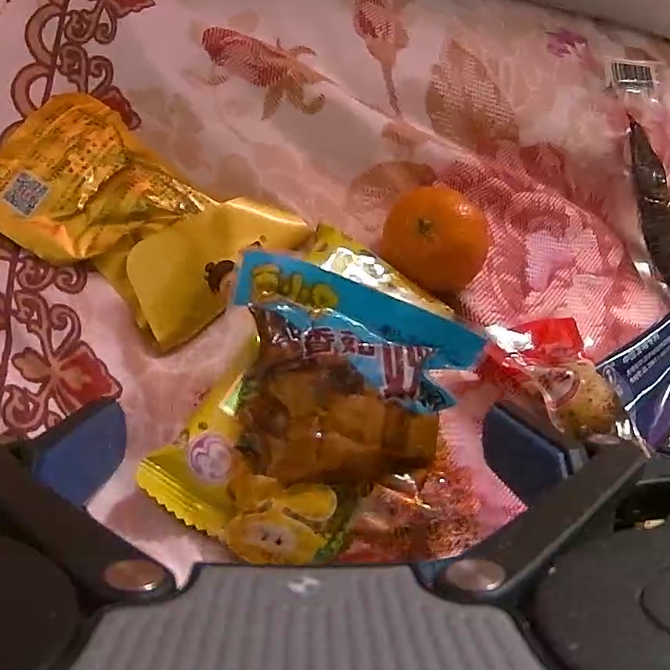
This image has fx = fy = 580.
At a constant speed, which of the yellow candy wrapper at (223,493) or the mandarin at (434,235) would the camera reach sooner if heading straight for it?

The yellow candy wrapper.

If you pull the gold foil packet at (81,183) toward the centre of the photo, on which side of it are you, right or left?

Right.

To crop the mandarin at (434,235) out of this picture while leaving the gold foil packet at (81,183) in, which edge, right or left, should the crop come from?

Right.

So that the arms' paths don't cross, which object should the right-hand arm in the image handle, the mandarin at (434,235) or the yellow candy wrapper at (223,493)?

The mandarin.

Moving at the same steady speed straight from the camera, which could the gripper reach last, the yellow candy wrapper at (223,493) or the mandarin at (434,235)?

The mandarin.

